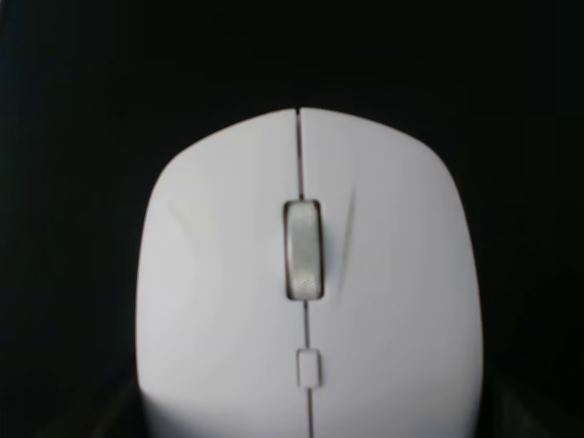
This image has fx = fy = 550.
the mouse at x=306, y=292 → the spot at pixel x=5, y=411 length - 15.9 centimetres.
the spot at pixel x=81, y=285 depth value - 20.1 centimetres.
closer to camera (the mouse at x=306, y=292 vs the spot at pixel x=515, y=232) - The mouse at x=306, y=292.
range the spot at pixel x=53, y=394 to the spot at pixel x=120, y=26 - 13.4 centimetres.
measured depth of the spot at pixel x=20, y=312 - 20.3 centimetres.
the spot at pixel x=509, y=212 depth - 19.0 centimetres.
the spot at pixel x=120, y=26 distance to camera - 19.7 centimetres.
